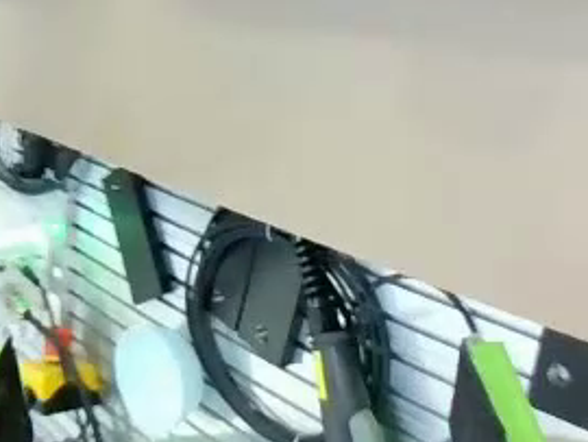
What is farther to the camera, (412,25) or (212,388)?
(212,388)

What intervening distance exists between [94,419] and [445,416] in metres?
0.490

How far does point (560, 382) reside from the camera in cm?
50.9

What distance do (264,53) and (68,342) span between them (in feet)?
1.951

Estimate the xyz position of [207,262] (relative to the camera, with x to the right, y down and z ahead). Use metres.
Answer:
(-0.081, 0.040, 0.743)

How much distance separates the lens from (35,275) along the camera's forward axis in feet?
3.179

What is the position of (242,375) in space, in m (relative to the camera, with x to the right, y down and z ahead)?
(-0.048, 0.151, 0.759)

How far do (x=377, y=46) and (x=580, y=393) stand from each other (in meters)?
0.267

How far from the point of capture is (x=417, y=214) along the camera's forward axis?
1.374 ft

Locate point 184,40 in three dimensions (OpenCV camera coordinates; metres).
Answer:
(-0.076, -0.126, 0.538)

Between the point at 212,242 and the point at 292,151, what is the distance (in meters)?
0.273

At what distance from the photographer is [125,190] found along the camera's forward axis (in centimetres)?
83.7

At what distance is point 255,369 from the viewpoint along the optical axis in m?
0.743

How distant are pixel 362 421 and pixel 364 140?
0.864 ft

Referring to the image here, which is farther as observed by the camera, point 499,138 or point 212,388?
point 212,388

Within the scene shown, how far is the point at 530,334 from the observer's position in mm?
535

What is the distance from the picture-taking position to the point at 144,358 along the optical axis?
0.786 m

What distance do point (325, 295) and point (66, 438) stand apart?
518 millimetres

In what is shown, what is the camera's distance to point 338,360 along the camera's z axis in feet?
1.999

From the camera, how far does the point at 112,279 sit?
906 millimetres
